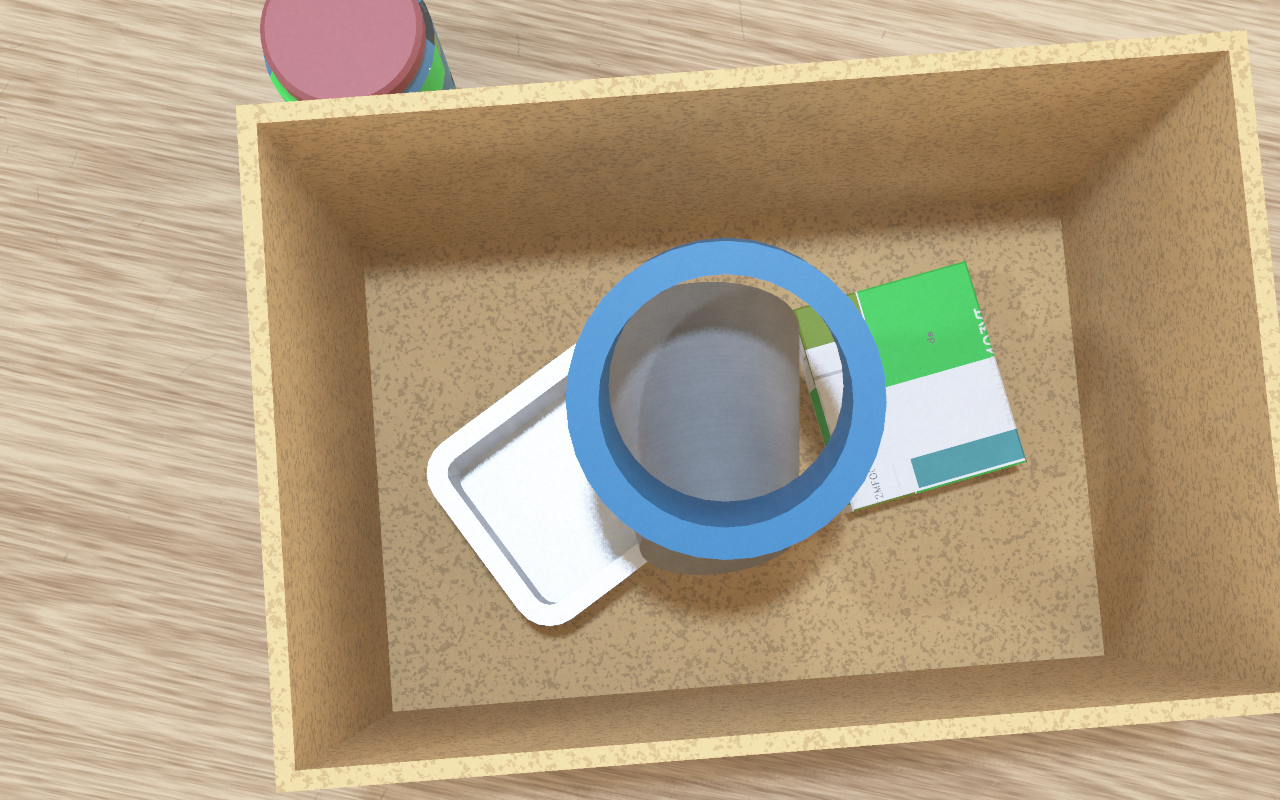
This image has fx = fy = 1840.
The cup has a depth from the camera of 0.613 m.
The roll of tape is approximately 0.095 m in width.
Between the roll of tape and the box, the one that comes first in depth is the roll of tape.
